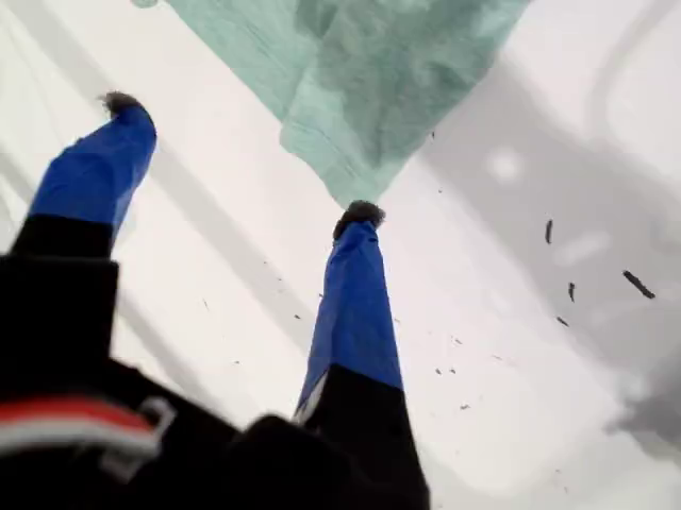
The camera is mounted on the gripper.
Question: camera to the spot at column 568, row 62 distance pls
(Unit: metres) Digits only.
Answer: 0.19

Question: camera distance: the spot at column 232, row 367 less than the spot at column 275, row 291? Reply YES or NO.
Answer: NO

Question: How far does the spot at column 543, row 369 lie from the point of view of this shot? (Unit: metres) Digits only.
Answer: 0.25

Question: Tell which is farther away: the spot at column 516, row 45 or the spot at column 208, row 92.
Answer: spot at column 208, row 92

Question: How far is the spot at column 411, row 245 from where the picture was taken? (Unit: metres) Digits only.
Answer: 0.25

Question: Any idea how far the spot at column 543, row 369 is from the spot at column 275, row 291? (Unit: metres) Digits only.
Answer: 0.16

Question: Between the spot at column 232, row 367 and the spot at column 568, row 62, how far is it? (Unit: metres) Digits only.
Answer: 0.29

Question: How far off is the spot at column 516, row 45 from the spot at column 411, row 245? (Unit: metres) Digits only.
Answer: 0.10

